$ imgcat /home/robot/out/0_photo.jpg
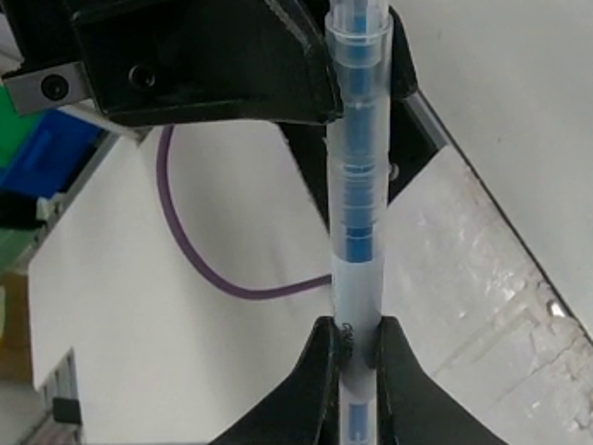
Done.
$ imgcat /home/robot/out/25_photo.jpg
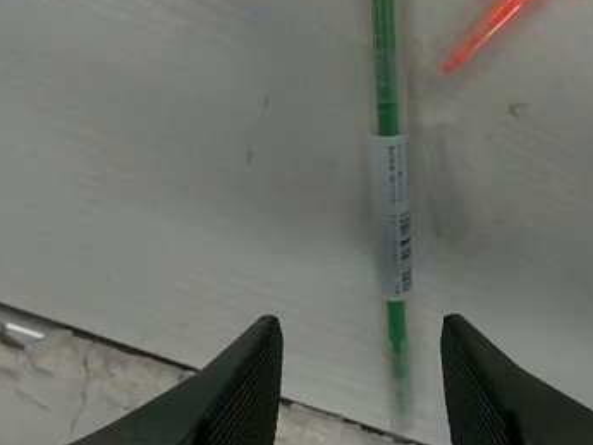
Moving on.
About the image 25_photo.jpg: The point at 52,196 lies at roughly 19 cm from the camera.
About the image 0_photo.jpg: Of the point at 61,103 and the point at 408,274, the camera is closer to the point at 61,103.
